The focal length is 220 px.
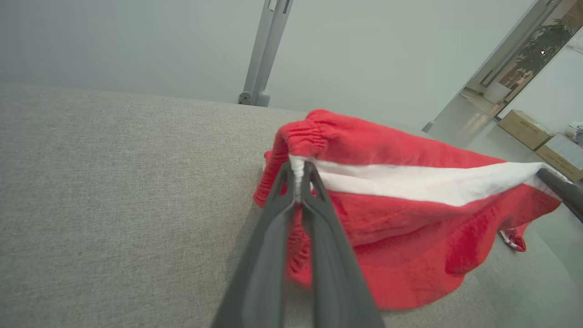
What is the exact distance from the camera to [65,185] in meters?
0.168

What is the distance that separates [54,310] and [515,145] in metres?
4.390

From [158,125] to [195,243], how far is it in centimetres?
15.7

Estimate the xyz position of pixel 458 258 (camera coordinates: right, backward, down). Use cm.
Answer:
(15.8, -20.4, 9.7)

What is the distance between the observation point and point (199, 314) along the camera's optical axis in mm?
141

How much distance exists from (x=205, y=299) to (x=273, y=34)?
61.9 centimetres

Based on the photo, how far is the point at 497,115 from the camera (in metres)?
3.729

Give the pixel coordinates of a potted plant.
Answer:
(539, 54)

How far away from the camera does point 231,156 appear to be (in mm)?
255

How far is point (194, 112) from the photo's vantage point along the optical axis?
305 mm

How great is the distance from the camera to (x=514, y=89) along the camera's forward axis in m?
3.764

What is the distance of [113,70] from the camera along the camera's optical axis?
502 millimetres

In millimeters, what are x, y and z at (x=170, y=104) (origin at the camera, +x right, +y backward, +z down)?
(-167, -303, -71)

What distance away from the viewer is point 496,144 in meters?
2.694

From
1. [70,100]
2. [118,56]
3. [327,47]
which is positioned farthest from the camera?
[327,47]

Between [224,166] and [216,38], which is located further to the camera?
[216,38]

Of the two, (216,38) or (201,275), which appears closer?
(201,275)

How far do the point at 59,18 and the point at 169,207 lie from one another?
0.519 metres

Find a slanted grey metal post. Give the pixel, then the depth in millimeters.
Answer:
(265,50), 616 millimeters
